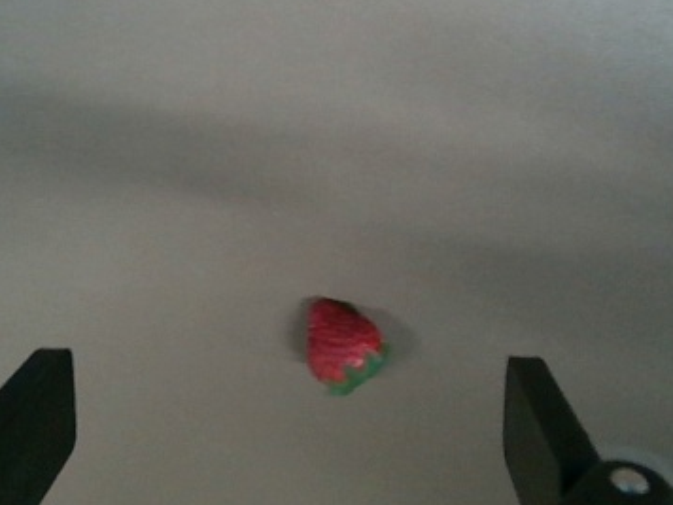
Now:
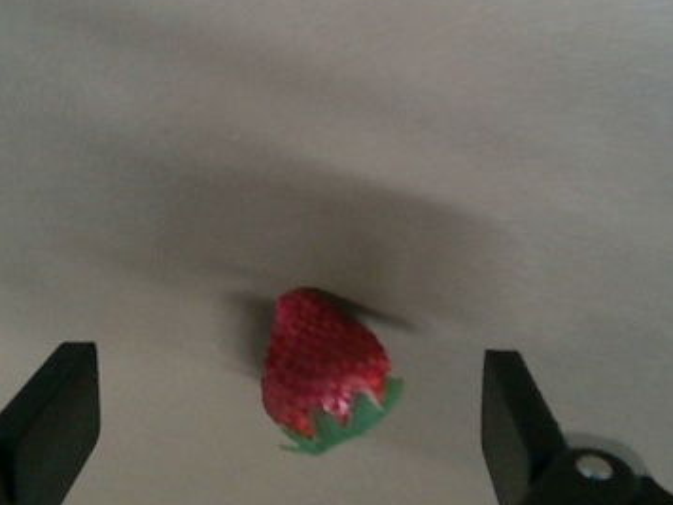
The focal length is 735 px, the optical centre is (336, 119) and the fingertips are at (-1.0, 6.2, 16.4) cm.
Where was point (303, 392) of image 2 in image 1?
[333, 356]
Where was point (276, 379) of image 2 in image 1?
[316, 355]
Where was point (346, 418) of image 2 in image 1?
[362, 368]
